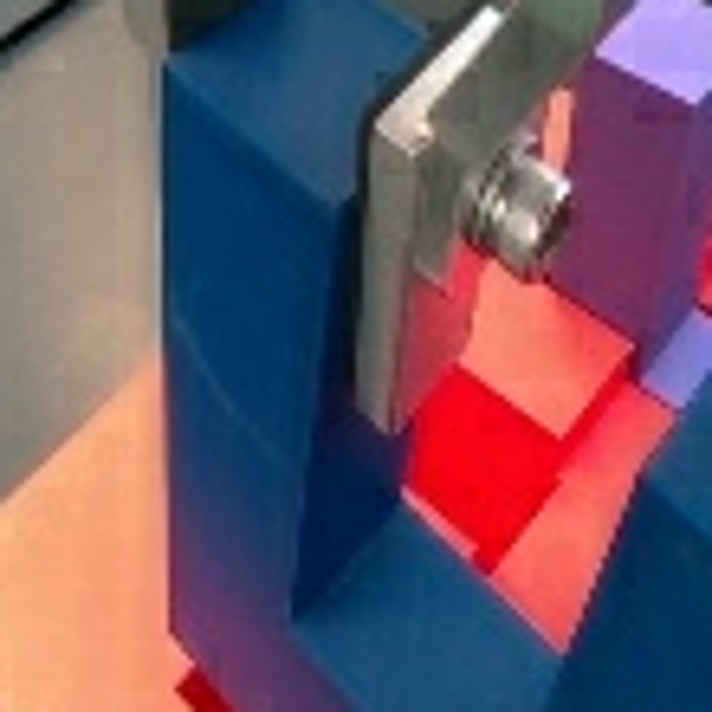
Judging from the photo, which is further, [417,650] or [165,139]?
[417,650]

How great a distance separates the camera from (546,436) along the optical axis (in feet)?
0.850

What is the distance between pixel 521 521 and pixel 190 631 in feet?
0.375

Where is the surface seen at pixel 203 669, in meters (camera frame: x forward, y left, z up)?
(0.202, 0.031, -0.048)

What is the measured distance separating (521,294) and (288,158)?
0.546 ft

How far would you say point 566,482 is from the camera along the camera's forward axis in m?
0.261

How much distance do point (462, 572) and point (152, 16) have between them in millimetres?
90

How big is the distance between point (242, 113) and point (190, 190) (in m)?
0.014

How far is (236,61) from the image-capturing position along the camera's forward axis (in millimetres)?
138

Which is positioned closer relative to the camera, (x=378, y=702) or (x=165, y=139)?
(x=165, y=139)

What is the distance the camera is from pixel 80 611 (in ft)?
0.742

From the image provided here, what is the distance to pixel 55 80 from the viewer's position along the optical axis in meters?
0.445

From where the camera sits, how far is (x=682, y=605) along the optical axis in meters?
0.112

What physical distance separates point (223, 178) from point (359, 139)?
2.2cm

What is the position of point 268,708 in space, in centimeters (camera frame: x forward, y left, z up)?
(18.9, 1.7, -5.1)

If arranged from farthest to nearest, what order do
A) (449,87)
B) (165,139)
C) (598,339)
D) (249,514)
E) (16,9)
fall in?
(16,9) → (598,339) → (249,514) → (165,139) → (449,87)

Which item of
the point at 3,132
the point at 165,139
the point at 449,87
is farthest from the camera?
the point at 3,132

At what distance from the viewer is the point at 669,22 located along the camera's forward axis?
255mm

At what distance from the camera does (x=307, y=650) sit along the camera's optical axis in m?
0.171

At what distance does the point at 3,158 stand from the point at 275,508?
11.79 inches

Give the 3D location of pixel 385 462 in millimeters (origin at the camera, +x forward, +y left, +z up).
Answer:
(172, -5, -14)

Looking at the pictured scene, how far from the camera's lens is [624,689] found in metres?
0.122

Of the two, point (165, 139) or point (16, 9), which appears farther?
point (16, 9)
